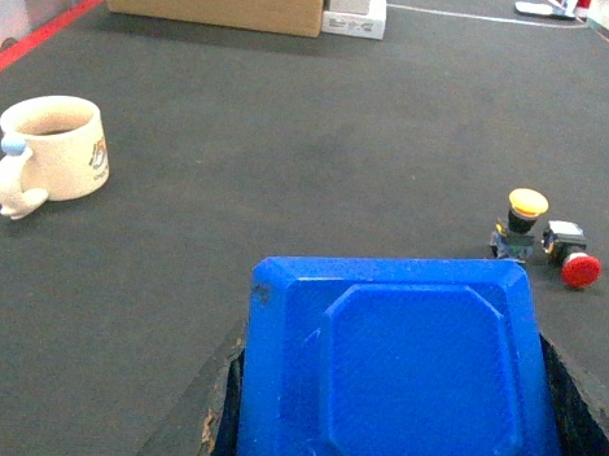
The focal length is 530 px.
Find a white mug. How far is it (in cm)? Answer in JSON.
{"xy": [52, 150], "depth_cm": 53.8}
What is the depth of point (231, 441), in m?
0.076
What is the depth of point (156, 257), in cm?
52.7
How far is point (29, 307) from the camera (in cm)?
45.9
